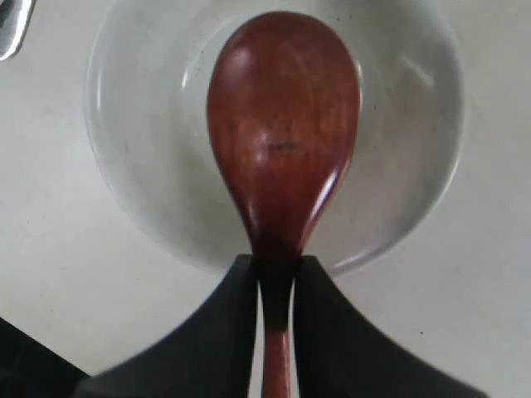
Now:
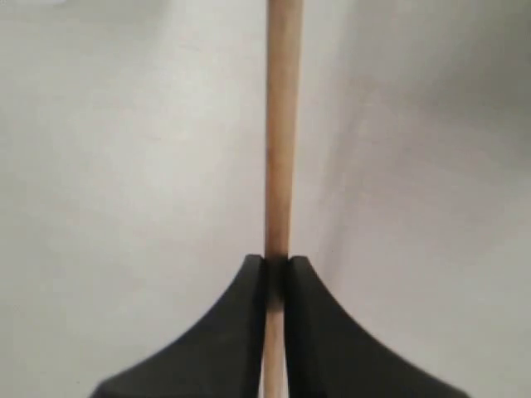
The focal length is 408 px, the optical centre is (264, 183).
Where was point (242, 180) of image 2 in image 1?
out of view
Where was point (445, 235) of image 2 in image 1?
out of view
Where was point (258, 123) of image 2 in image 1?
out of view
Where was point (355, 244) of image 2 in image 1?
out of view
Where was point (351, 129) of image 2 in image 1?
out of view
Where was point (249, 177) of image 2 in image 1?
out of view
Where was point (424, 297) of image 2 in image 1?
out of view
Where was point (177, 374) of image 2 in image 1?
on the gripper
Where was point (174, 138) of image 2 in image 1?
out of view
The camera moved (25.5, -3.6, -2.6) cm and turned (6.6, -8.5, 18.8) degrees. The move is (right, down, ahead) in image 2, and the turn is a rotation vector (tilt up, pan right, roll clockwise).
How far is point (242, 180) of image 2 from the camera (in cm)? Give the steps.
Match in image 1: out of view, so can't triangulate
Depth ≈ 17.8 cm
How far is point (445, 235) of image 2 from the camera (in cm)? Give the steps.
Match in image 1: out of view, so can't triangulate
Depth ≈ 17.3 cm
